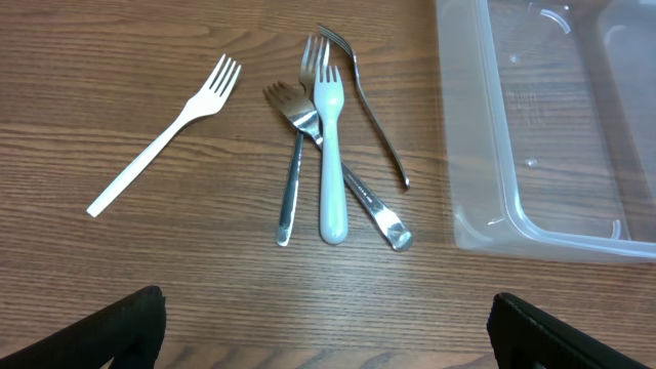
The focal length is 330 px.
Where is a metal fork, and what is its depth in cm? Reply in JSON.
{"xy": [333, 36], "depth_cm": 33.2}
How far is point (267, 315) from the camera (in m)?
0.241
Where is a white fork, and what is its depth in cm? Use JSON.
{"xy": [329, 90], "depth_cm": 28.6}
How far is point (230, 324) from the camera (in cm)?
23.6
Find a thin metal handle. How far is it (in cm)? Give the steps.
Pixel: (288, 209)
Opposite edges: (282, 245), (300, 133)
Span in pixels = √((300 − 282)² + (245 − 133)²) = 113 px
True span ≈ 9.7 cm
Depth = focal length × true span / span in pixels = 330 × 9.7 / 113 = 28.3 cm
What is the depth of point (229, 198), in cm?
26.9
